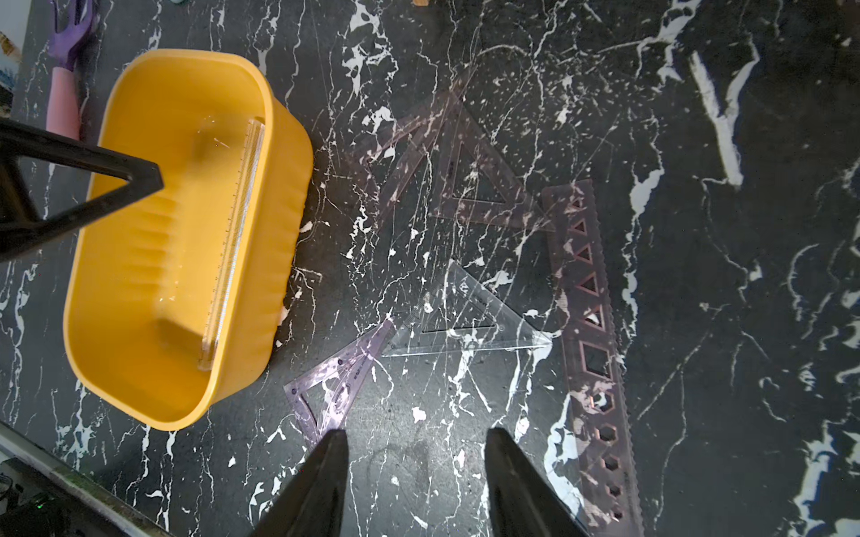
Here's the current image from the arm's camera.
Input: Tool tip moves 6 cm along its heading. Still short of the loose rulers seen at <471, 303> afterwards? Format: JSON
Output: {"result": true}
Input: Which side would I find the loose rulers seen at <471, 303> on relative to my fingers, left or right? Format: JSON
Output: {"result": "right"}
